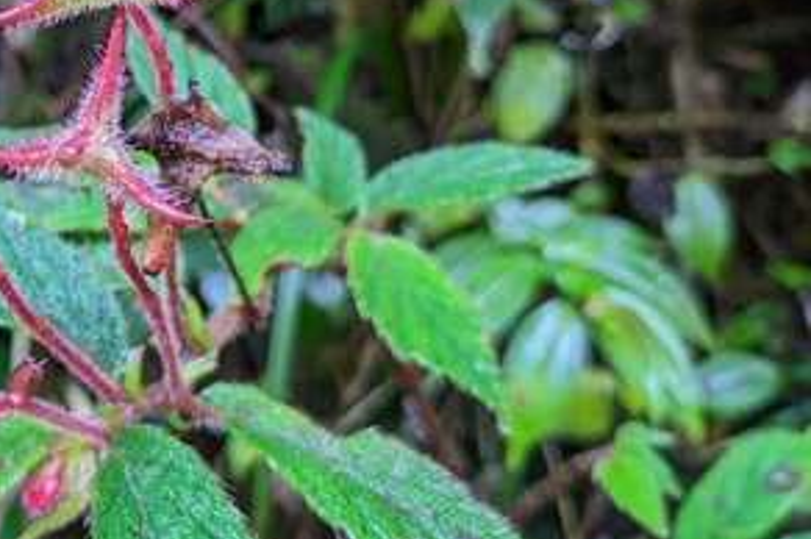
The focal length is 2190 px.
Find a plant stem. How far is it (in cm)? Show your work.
Position in the image: (148, 304)
Opposite edges: (109, 201), (184, 398)
Span in pixels = √((184 − 109)² + (398 − 201)²) = 211 px
Physical span ≈ 2.4 cm
Depth = focal length × physical span / span in pixels = 2190 × 2.4 / 211 = 24.9 cm
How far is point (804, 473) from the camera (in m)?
0.300
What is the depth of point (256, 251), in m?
0.284
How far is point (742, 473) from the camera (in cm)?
30.8
